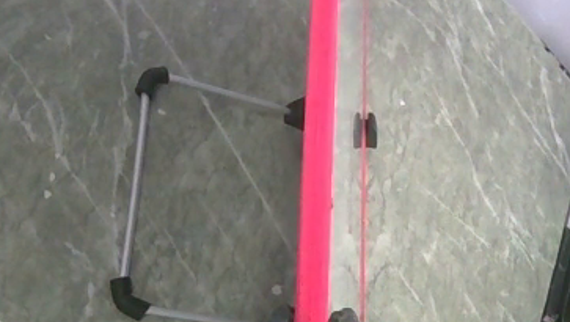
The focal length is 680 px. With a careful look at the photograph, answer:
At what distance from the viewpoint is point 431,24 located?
645 millimetres

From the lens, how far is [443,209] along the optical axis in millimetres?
545

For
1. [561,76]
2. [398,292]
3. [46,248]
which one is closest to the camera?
[46,248]

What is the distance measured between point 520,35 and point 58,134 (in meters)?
0.538

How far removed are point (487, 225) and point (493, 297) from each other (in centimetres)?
6.7

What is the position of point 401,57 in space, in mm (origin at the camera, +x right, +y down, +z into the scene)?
(103, -89, 597)

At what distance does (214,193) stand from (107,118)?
0.250ft

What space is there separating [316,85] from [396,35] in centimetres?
49.0

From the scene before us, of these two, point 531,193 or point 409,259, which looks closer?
point 409,259

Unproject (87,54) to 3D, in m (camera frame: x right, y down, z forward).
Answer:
(-0.114, -0.061, 0.418)

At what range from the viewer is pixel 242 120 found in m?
0.465

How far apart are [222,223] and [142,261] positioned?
0.060 metres

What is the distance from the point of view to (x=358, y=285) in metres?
0.457

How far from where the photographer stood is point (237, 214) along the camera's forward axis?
430 millimetres

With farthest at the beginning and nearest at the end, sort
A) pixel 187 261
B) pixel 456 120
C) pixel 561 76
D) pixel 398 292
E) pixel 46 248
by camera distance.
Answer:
1. pixel 561 76
2. pixel 456 120
3. pixel 398 292
4. pixel 187 261
5. pixel 46 248

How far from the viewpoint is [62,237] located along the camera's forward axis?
1.187 feet

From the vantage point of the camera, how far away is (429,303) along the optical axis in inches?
19.35

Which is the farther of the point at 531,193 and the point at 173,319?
the point at 531,193

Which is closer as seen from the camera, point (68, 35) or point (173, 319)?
point (173, 319)

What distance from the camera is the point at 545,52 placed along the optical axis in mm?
764

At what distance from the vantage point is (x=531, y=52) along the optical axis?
74.2 centimetres

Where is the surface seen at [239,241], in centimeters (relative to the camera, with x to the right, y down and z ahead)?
(-2.7, 5.0, 42.3)

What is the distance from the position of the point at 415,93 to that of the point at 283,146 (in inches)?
6.57
